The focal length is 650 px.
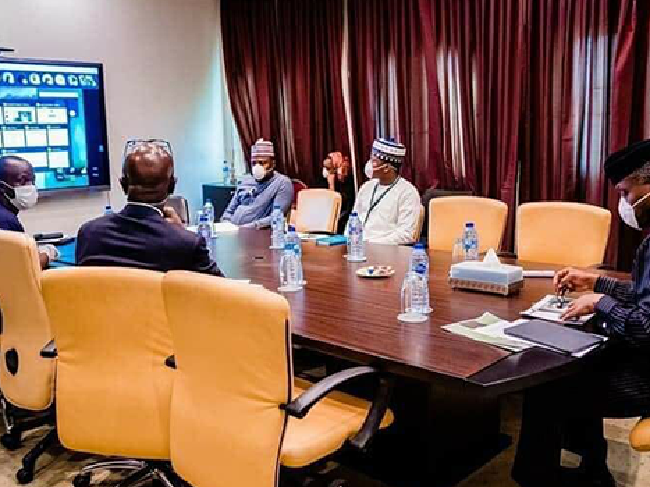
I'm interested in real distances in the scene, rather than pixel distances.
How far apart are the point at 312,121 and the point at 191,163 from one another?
1359 millimetres

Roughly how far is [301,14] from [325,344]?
4448mm

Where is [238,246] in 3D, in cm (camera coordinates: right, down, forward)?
(-46, 2, 348)

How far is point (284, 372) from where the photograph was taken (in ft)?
5.27

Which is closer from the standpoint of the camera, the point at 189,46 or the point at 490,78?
the point at 490,78

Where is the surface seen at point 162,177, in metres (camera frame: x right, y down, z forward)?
(-0.55, -0.22, 2.24)

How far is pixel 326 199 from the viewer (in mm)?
4309

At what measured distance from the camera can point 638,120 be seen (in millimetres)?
3976

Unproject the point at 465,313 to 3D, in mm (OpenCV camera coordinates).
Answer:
(462, 231, 2120)

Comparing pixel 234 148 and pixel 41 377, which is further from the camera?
pixel 234 148

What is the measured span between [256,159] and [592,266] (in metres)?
2.61

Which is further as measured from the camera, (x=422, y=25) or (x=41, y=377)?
(x=422, y=25)

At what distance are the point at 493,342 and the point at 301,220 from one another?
8.97 ft

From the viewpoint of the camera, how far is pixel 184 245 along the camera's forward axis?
216 centimetres

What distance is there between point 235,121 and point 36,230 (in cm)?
207

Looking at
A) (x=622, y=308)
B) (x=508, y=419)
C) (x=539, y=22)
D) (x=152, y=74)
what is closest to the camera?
(x=622, y=308)

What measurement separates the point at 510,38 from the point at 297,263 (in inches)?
107

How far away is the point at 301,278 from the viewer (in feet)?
8.57

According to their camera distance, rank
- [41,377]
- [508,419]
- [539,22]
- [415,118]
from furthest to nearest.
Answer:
[415,118] > [539,22] > [508,419] > [41,377]

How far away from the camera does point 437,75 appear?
4.83m

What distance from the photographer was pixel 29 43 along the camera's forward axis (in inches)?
205

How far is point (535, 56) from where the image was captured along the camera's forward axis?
4333mm

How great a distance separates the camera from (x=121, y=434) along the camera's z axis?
2059mm
